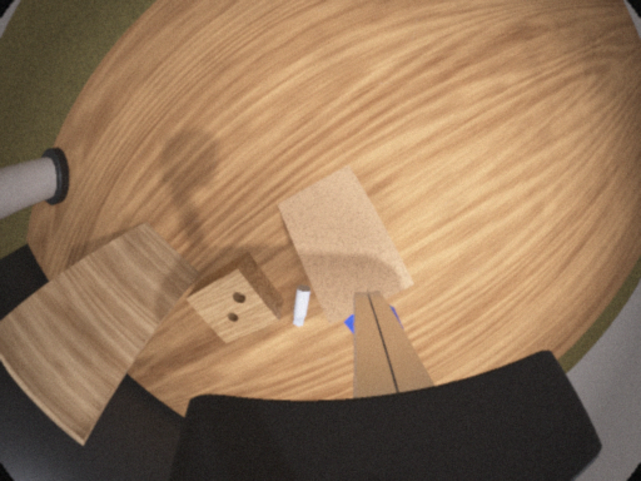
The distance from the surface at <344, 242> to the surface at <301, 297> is 8.9 cm.
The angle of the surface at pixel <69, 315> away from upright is 0°.
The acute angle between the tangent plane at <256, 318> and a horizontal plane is 0°.
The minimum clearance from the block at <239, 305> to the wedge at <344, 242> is 5.5 cm.
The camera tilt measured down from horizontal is 69°.
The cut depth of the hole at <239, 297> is 1.5 cm.
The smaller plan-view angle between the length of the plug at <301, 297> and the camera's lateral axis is 81°.
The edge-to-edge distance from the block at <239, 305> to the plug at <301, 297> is 1.3 cm.
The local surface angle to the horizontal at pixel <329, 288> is 35°.
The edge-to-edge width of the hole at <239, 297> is 1.4 cm.
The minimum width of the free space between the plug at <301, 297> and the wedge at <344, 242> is 1.8 cm.
